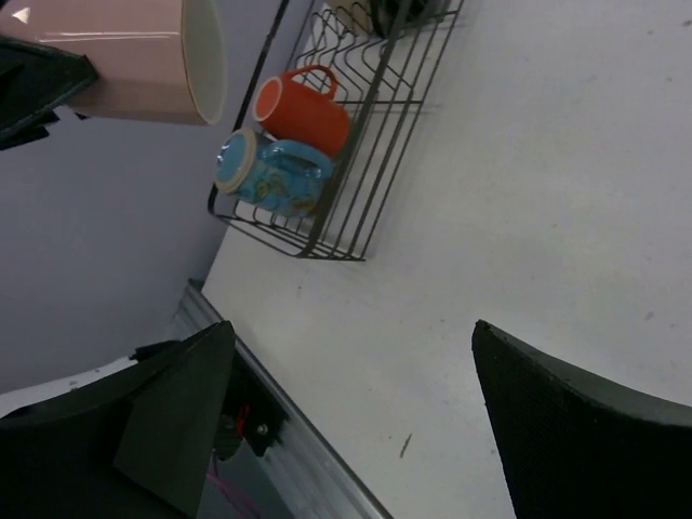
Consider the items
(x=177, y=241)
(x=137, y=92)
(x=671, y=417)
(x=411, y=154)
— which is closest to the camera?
(x=671, y=417)

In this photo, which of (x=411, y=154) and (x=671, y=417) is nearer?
(x=671, y=417)

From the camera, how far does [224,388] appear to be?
0.137 meters

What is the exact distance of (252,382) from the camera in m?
0.589

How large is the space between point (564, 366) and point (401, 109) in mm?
476

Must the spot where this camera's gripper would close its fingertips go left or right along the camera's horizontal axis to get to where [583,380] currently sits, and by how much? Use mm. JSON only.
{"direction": "right", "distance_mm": 52}

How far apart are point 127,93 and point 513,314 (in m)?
0.331

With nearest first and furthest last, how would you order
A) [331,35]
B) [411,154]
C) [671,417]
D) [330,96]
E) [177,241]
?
[671,417] < [411,154] < [330,96] < [331,35] < [177,241]

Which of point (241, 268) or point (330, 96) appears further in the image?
point (241, 268)

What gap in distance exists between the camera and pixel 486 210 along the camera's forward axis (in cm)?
41.0

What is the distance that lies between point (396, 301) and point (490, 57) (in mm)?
278

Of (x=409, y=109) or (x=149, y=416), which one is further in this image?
(x=409, y=109)

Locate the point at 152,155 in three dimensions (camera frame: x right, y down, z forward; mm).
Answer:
(-328, -181, 688)

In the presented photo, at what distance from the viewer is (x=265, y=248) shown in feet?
2.187

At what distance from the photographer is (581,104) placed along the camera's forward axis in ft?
1.208

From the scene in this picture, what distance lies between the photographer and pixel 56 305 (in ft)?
2.246

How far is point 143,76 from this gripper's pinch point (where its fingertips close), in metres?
0.201

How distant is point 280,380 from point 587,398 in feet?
1.705

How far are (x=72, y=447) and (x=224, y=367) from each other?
73 millimetres

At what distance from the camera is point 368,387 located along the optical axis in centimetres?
45.9

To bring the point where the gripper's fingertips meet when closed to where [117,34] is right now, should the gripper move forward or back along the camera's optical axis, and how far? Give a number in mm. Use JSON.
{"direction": "forward", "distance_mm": 82}

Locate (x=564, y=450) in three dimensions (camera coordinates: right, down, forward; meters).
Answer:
(0.042, 0.037, 0.085)

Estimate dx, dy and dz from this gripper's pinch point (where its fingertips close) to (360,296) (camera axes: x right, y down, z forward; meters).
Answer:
(0.008, 0.018, 0.350)

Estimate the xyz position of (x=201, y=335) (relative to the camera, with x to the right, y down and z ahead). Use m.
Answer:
(-0.046, 0.021, 0.127)

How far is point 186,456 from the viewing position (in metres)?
0.107

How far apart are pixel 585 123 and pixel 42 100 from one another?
0.395 m

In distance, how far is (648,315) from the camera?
299 millimetres
